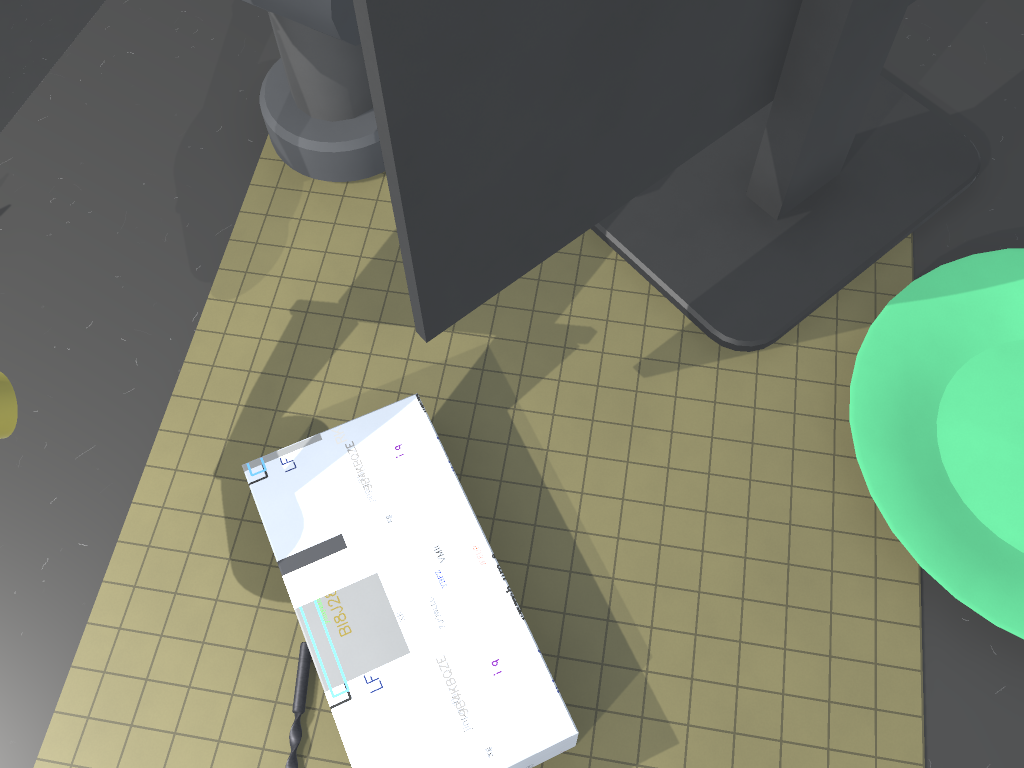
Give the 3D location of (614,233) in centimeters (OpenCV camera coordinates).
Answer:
(6.0, -8.8, 59.1)

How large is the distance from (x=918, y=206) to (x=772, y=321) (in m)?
0.12

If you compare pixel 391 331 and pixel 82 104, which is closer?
pixel 391 331

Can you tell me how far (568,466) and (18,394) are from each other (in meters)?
0.31

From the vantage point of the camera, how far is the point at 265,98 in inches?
24.12

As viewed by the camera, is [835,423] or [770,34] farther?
[835,423]

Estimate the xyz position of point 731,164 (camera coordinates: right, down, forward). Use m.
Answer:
(0.133, -0.133, 0.614)

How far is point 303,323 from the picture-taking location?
1.893 feet

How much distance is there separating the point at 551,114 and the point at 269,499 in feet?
0.74

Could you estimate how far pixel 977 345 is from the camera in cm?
55.7

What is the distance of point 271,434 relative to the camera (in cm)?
54.4

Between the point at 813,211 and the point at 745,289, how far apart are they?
0.234ft

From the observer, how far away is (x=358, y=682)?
0.44 metres

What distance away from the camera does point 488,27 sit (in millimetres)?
342

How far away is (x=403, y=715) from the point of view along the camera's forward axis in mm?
437

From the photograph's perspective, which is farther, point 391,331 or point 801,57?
point 391,331

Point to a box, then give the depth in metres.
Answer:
[405, 600], 0.461 metres

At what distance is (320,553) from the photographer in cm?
47.2
